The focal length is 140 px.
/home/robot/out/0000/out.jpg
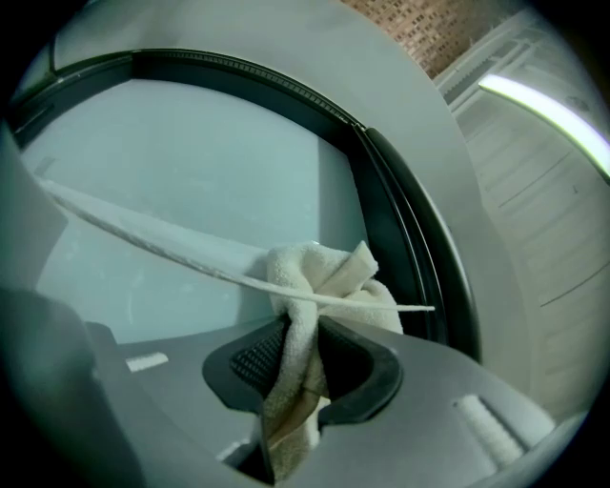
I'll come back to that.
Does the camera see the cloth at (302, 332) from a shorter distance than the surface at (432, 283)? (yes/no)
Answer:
Yes
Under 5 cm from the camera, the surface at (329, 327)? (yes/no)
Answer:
No
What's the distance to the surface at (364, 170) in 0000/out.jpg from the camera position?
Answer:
30 cm
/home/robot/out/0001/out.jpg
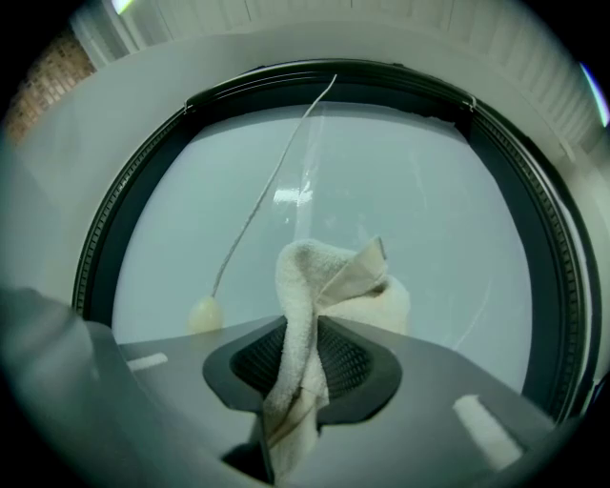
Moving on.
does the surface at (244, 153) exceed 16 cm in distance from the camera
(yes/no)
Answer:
Yes
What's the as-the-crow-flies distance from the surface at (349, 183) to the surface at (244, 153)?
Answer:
21 cm
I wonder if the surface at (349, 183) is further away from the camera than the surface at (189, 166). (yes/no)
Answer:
No
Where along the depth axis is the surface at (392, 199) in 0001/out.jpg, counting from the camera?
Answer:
16 cm
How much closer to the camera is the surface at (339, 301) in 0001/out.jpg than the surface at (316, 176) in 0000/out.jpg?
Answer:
13 cm
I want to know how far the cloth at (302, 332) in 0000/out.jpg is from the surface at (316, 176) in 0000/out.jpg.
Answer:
24 cm
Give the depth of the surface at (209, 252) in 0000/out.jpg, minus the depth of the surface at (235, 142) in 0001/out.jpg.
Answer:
-15 cm
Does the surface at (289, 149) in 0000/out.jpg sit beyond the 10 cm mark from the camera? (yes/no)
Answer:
Yes
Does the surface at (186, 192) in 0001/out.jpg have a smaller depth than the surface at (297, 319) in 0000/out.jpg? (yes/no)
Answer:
No
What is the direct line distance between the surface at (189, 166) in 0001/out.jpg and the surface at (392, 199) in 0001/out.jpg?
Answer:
41 cm
